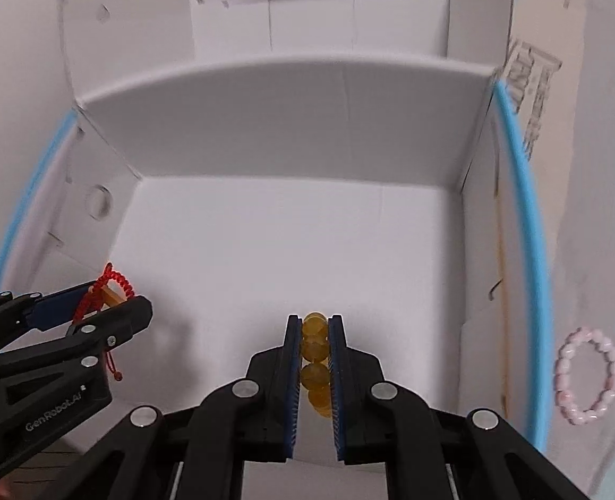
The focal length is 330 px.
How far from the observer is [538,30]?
0.351 metres

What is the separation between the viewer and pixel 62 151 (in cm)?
21.6

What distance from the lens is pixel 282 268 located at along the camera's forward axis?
9.84 inches

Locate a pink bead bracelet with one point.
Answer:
(584, 375)

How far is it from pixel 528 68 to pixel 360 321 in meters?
0.397

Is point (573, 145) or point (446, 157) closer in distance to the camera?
point (446, 157)

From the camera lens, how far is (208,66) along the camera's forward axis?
18.8 cm

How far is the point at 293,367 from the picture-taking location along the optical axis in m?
0.088

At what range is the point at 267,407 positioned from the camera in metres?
0.072

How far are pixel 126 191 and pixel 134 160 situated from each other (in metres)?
0.036

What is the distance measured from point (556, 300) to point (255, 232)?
24.9 cm

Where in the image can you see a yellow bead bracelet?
[314,362]

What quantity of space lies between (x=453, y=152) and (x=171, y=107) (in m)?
0.216

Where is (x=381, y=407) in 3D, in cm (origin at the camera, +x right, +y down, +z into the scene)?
(1.7, 3.7, 6.9)

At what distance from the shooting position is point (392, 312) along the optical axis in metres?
0.220

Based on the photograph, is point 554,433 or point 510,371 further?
point 554,433

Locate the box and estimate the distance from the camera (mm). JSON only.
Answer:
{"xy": [287, 108], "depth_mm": 210}

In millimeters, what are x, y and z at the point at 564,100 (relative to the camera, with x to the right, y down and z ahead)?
(316, -185, 279)

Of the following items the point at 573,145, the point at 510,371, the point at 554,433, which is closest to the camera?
the point at 510,371

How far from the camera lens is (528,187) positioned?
11.7 cm
